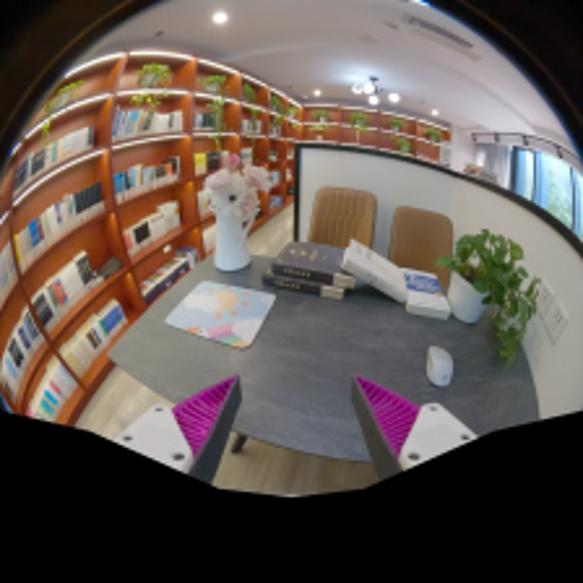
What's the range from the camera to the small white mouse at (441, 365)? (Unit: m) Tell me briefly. Estimated at 0.377 m.
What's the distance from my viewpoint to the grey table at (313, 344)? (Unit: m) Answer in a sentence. It's 0.485 m away.
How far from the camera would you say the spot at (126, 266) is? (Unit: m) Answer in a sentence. It's 1.241 m away.
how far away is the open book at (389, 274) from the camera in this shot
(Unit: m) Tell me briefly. Depth: 0.617 m.
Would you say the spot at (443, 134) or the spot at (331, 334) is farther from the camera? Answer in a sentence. The more distant is the spot at (443, 134).
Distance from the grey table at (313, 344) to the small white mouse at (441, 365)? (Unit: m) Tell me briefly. Somewhere around 0.285 m.
